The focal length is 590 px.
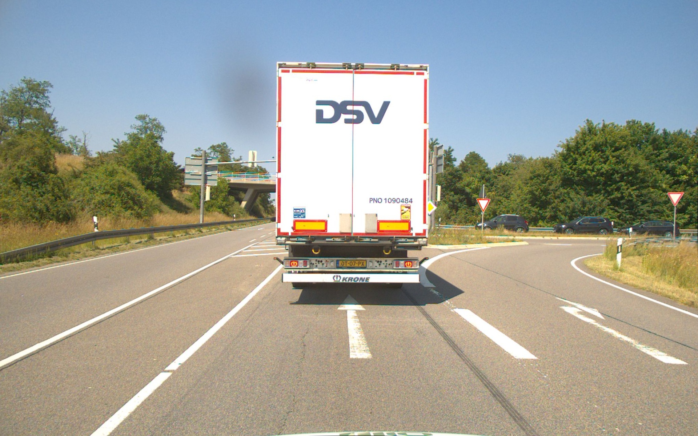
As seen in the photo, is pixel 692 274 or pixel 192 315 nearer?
pixel 192 315

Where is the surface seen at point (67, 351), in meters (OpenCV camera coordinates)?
(-3.22, 1.46, 6.59)

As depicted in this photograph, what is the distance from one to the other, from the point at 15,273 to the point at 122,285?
14.0 feet

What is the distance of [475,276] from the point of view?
15054 mm

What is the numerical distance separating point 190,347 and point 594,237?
1554 inches

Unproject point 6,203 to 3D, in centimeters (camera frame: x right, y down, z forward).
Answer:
(-1546, -45, 2603)

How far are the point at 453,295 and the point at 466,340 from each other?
4.19 m

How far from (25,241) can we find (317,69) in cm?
1631

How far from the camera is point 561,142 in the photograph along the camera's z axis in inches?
2260

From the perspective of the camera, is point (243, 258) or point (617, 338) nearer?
point (617, 338)

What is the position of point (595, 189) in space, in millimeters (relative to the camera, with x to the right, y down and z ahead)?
(22416, -2246, 54651)

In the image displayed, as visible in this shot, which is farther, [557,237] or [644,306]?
[557,237]

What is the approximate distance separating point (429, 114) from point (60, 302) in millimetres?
7102

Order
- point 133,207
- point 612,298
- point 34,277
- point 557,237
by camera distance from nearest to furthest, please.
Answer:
point 612,298, point 34,277, point 133,207, point 557,237

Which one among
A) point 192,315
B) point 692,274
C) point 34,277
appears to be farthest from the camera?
point 692,274

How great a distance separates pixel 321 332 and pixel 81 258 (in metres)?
14.3

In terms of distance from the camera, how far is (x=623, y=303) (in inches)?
431

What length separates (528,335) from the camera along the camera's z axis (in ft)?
24.6

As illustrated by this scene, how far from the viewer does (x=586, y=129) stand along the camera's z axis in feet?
191

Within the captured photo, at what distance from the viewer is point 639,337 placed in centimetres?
760

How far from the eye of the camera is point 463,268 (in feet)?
56.2

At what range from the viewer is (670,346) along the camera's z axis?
277 inches

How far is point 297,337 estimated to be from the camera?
7368mm
